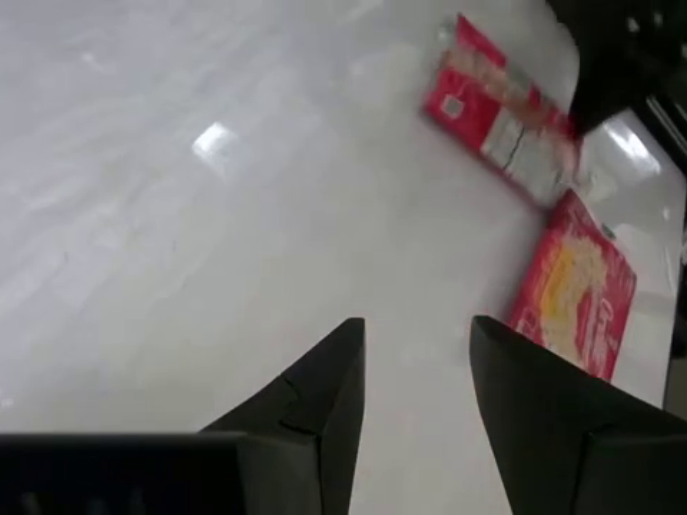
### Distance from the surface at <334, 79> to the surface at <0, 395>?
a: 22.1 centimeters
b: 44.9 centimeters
a

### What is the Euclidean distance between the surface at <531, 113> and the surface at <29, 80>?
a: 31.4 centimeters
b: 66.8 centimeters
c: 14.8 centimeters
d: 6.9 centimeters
a

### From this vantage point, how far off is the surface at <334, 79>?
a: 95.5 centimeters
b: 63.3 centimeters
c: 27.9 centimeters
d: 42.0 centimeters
c

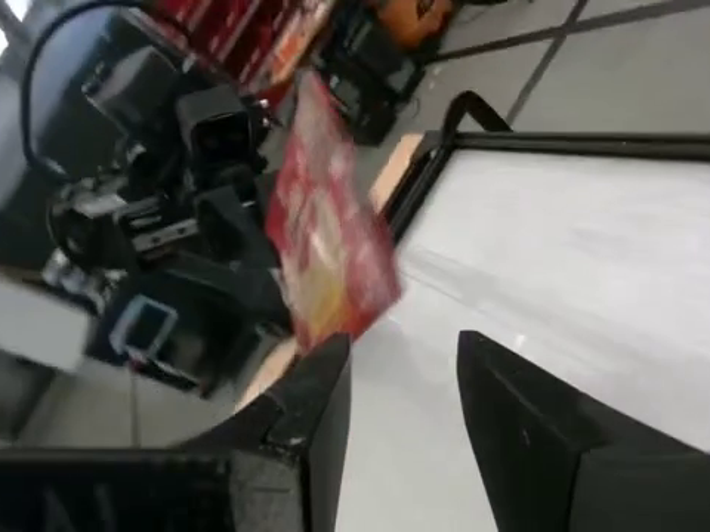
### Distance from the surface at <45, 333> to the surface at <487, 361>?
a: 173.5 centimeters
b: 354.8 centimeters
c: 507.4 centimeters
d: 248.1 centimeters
c

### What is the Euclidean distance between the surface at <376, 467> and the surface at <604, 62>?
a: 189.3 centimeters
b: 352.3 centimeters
a

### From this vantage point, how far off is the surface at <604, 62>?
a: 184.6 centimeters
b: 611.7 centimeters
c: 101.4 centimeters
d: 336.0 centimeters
a

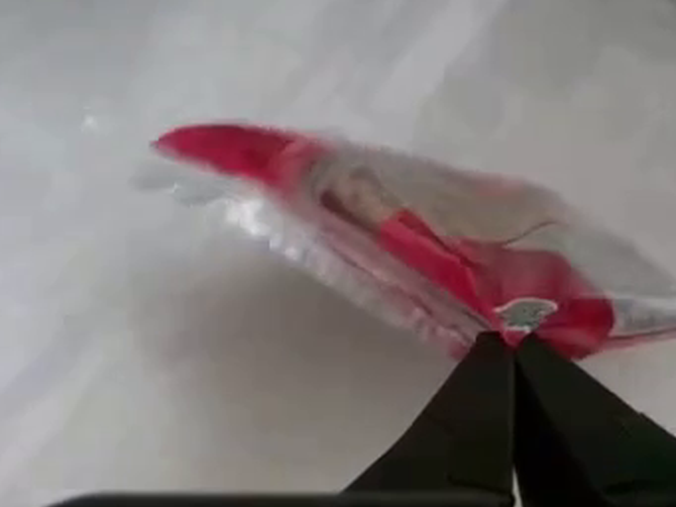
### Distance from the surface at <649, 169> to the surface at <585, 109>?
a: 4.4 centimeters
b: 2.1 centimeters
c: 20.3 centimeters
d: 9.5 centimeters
a

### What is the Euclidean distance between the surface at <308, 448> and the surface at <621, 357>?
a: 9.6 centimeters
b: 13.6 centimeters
b

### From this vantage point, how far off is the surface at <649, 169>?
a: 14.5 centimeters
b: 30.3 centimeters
b

